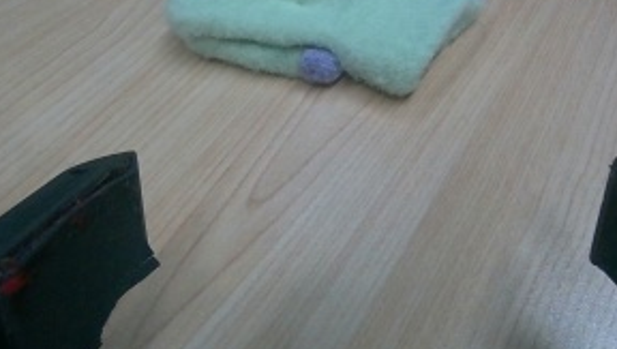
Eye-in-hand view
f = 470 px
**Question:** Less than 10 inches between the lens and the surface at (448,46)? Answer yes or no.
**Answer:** yes

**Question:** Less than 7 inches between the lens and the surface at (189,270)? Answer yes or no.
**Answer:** yes

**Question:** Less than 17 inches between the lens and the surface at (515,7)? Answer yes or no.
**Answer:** yes

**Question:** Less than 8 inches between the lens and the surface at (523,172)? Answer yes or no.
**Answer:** yes

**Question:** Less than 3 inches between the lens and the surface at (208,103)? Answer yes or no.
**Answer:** no

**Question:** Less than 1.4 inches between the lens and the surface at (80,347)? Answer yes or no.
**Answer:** no

